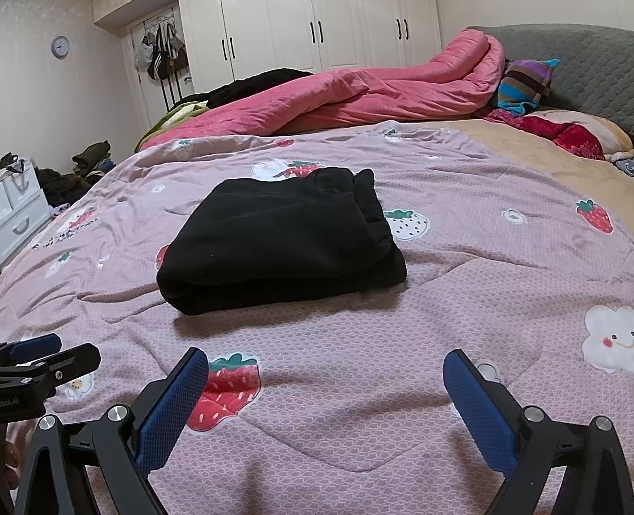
> Depth to the spot at pixel (109, 158), please. I need it in m. Return JSON.
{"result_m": 1.93}
> Which sits in front relative to the camera, the spot at pixel (523, 77) or the spot at pixel (86, 172)? Return JSON.
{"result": "spot at pixel (523, 77)"}
> In this picture, how far from the camera is the spot at pixel (528, 389)? I need it in m. Return JSON.
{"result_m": 0.12}
> How much further away from here is the spot at pixel (167, 69) than the spot at pixel (417, 107)? I need it in m. Return JSON.
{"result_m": 1.48}
> Checking: how far is the spot at pixel (200, 68) from my camera right now? I need it in m. Return JSON.
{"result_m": 2.14}
